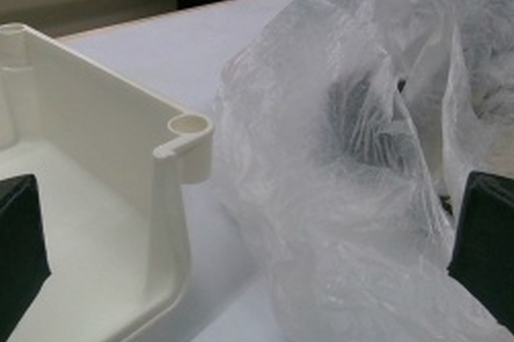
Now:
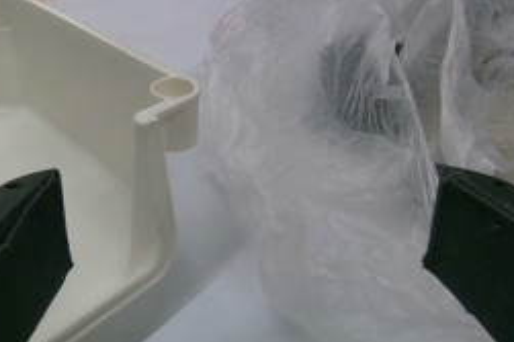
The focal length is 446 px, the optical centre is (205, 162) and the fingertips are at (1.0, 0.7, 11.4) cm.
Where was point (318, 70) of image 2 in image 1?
[325, 106]
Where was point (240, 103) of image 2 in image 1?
[251, 138]
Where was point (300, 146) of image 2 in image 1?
[308, 179]
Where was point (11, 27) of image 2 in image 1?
[35, 68]
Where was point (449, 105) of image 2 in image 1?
[450, 139]
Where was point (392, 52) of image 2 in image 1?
[395, 89]
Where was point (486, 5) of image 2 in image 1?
[484, 44]
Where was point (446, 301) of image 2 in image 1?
[452, 328]
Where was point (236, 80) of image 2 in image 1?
[247, 117]
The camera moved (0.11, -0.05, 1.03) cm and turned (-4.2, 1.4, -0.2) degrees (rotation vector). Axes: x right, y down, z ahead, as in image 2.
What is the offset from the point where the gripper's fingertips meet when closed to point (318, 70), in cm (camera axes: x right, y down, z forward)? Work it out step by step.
Match in image 1: (325, 106)
Lens distortion: small
With the camera's turn undone = (325, 106) rotated by (4.2, -1.4, 0.2) degrees = (315, 73)
Disparity in x = 315 - 318 = -3 px, too small to triangulate
Depth ≈ 20.8 cm
Right of the camera = (x - centre x) × depth / focal length = (318 - 205) × 20.8 / 446 = 5.3 cm
Down from the camera = (y - centre y) × depth / focal length = (70 - 162) × 20.8 / 446 = -4.3 cm
Offset = (right, down, depth) - fingertips = (5.3, -4.3, 20.8) - (1.0, 0.7, 11.4) = (4.3, -5.0, 9.4) cm
Between the fingers? no
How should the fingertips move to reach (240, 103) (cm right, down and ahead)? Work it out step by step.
Match in image 1: (251, 138)
Lens distortion: small
With the camera's turn undone = (251, 138) rotated by (4.2, -1.4, 0.2) degrees = (240, 105)
Disparity in y = 105 - 103 = 2 px, too small to triangulate
Depth ≈ 20.6 cm
Right of the camera = (x - centre x) × depth / focal length = (240 - 205) × 20.6 / 446 = 1.6 cm
Down from the camera = (y - centre y) × depth / focal length = (103 - 162) × 20.6 / 446 = -2.7 cm
Offset = (right, down, depth) - fingertips = (1.6, -2.7, 20.6) - (1.0, 0.7, 11.4) = (0.6, -3.4, 9.2) cm
Between the fingers? no
